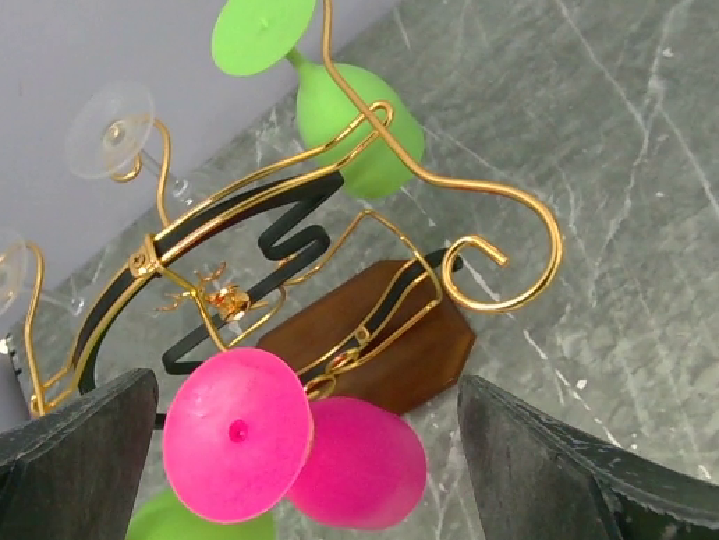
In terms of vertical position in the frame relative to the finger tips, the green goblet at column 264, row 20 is further up.
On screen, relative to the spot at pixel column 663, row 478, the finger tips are higher.
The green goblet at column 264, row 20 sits 10 inches from the gripper's fingertips.
